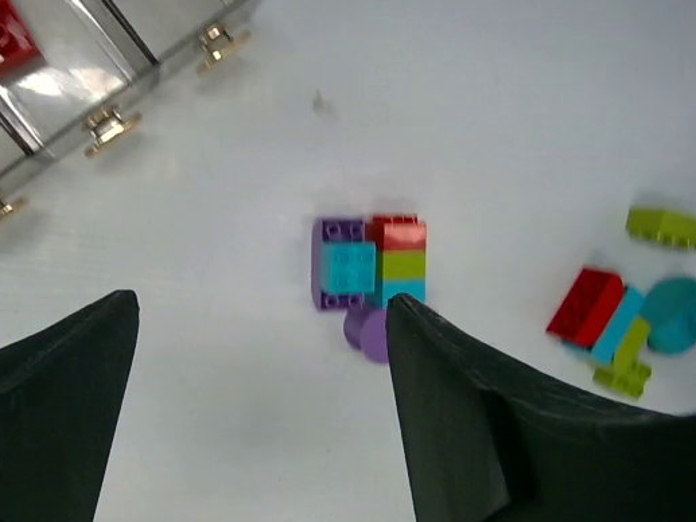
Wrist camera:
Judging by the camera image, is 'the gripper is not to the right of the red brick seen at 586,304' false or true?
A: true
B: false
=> A
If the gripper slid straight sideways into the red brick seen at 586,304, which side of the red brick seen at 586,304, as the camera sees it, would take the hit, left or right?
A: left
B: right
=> A
